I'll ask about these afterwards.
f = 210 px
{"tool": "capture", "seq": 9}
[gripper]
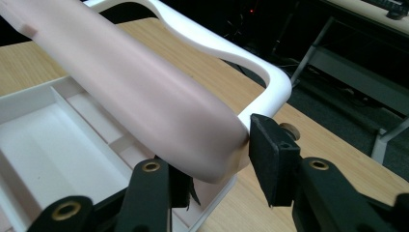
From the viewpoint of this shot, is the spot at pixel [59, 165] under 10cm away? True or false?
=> false
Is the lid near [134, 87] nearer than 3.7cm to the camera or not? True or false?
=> false
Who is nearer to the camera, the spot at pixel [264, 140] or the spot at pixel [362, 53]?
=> the spot at pixel [264, 140]
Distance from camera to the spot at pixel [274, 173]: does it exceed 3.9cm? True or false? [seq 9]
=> true
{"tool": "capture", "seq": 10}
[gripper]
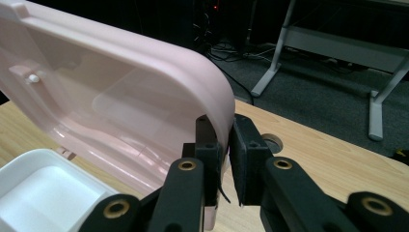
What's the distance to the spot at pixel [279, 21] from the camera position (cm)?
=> roughly 173.2cm
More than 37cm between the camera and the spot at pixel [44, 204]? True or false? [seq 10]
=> false
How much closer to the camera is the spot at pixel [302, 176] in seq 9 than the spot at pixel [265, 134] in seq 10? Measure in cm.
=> 36.3cm
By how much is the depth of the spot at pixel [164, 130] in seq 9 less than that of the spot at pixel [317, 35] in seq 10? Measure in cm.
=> 133.0cm
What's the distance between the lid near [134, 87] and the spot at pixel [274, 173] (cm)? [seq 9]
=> roughly 6.3cm
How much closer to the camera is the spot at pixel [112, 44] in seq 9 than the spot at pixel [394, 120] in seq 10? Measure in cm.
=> 127.8cm
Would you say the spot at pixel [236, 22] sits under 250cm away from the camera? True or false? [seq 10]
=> true
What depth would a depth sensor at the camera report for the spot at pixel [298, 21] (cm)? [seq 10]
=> roughly 153.3cm
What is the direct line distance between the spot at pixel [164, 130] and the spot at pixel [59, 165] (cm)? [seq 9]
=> roughly 17.1cm
